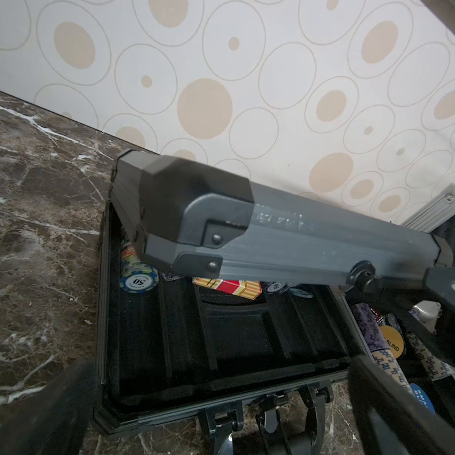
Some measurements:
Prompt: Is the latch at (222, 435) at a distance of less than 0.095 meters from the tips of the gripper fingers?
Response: No

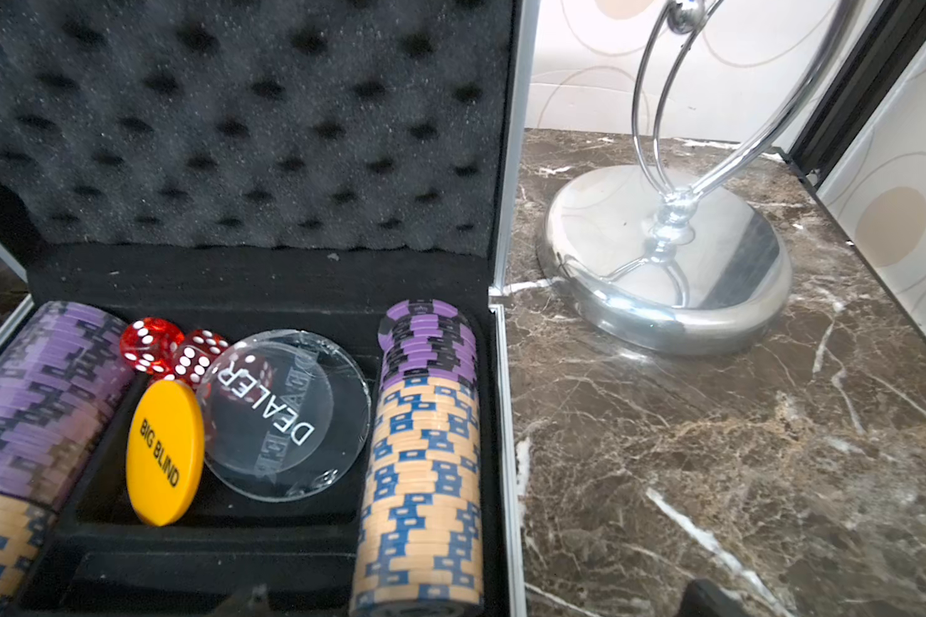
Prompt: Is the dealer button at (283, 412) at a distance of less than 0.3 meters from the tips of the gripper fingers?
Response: Yes

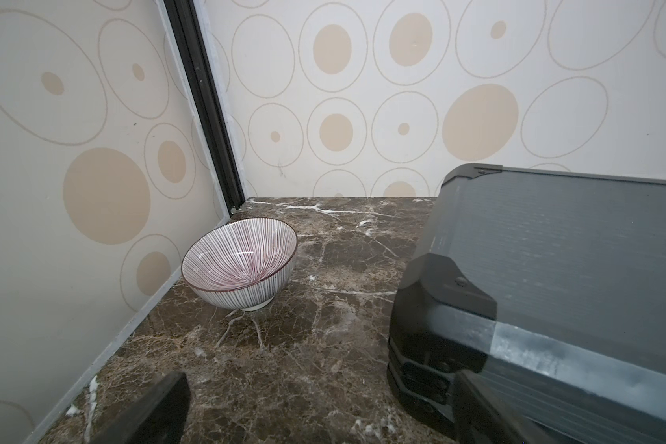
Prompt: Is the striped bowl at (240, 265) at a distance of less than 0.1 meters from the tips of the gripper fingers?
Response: No

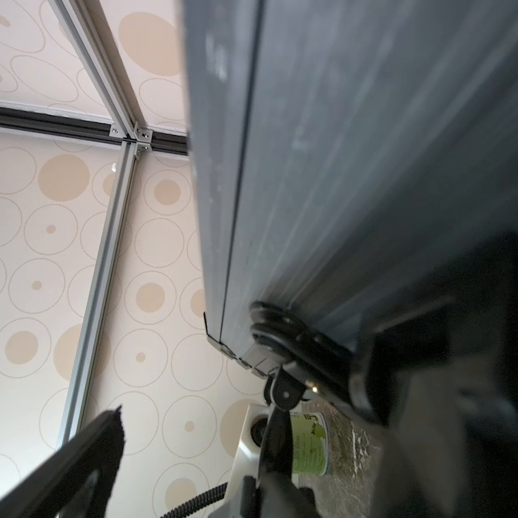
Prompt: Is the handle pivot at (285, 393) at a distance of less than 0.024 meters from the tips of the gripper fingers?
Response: No

